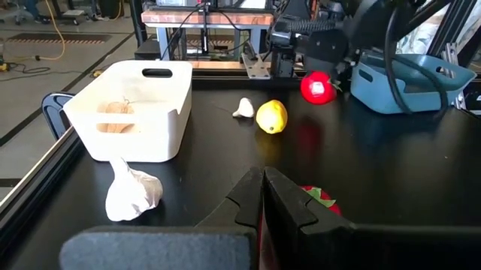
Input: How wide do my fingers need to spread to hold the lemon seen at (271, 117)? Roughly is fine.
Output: 49 millimetres
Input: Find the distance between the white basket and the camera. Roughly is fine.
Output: 473 millimetres
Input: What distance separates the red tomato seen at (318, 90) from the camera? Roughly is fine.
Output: 442 millimetres
